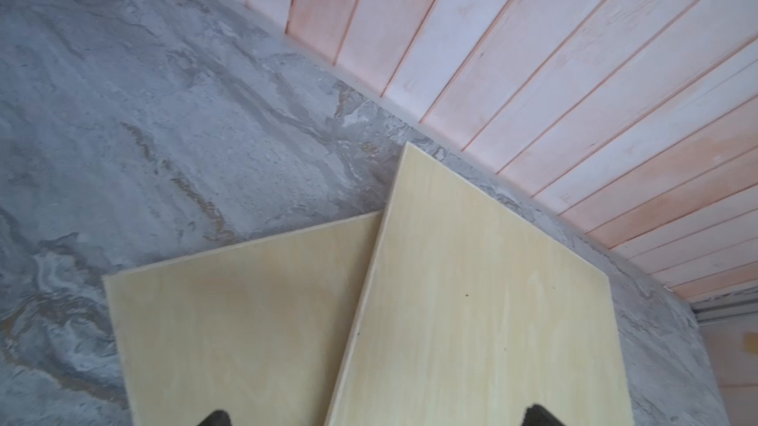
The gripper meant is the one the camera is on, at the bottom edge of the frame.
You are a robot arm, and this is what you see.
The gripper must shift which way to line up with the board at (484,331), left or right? right
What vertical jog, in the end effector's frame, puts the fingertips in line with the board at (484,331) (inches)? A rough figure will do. down by 3 inches
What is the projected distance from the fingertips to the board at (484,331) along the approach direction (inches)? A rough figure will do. 5 inches
